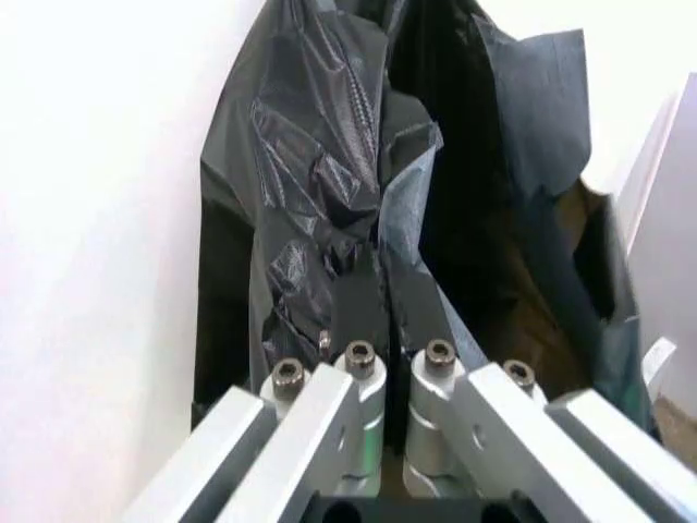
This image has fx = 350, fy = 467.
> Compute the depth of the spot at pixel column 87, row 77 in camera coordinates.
22.5 cm
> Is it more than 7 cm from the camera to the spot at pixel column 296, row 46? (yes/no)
yes
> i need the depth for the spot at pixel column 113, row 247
26.8 cm
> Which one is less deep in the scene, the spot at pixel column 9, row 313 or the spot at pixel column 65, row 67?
the spot at pixel column 65, row 67
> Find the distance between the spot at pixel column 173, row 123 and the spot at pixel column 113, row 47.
4.8 cm
